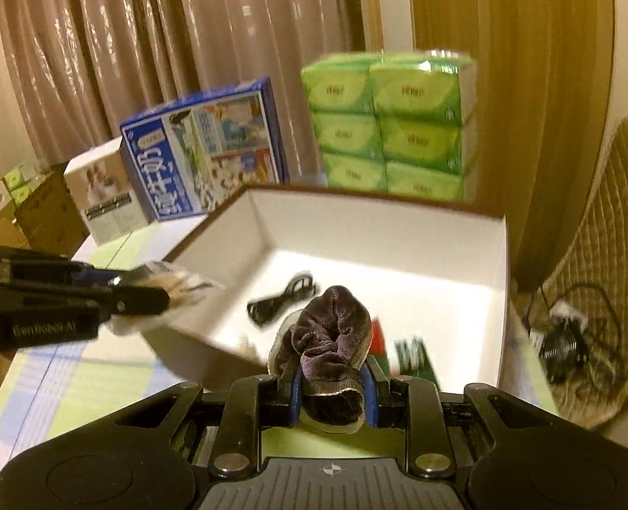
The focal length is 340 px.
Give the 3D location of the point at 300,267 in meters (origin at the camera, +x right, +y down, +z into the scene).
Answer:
(-0.020, 0.018, 0.487)

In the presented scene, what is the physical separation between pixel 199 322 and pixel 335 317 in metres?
0.317

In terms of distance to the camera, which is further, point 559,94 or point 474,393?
point 559,94

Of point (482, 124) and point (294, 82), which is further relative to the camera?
point (294, 82)

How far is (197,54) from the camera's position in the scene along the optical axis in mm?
1232

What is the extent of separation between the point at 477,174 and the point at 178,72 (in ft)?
4.296

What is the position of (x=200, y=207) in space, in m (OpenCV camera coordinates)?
(-0.224, -0.096, 0.651)

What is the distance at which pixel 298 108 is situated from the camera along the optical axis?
138.8 centimetres

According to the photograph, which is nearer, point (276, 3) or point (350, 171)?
point (350, 171)

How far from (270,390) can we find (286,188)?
37.3 centimetres

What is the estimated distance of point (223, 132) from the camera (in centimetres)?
55.2

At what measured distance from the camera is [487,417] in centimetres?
6.5

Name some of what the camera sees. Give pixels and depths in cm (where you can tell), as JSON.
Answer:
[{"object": "small white box", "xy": [103, 198], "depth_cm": 59.8}, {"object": "dark purple scrunchie", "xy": [328, 345], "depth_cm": 13.2}, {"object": "black cable", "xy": [282, 297]}]

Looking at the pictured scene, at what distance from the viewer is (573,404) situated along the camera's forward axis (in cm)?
52.0

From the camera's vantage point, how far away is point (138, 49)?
117.7 cm

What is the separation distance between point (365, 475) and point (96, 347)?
51.3cm

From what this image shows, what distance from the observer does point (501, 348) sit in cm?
21.5

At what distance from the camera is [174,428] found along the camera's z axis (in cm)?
6.4
